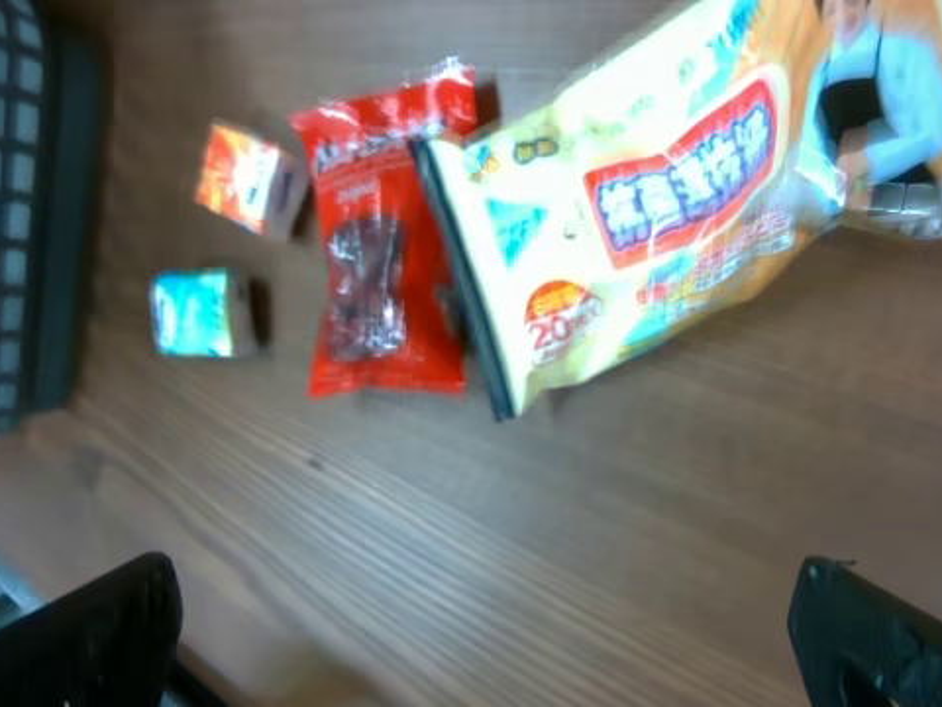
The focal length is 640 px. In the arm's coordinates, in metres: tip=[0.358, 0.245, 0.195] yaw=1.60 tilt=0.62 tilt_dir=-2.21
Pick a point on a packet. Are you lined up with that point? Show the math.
Packet: pixel (785, 118)
Where the gripper would land if lowered straight down: (718, 409)
Gap right in the picture: about 0.027 m
Gap up in the picture: about 0.106 m
Picture right, in the arm's axes = (cos(yaw), sin(yaw)) = (cos(1.60), sin(1.60)) = (-0.029, 1.000)
Picture up, in the arm's axes = (-sin(yaw), cos(yaw)) = (-1.000, -0.029)
Move = gap right * picture right + gap up * picture up = 0.027 * (-0.029, 1.000) + 0.106 * (-1.000, -0.029) = (-0.107, 0.024) m
New position = tip + move = (0.358, 0.245) + (-0.107, 0.024) = (0.251, 0.269) m
Length of the move = sqrt((-0.107)^2 + 0.024^2) = 0.110 m
Lined up (within 0.02 m)? 0.110 >= 0.02, so no
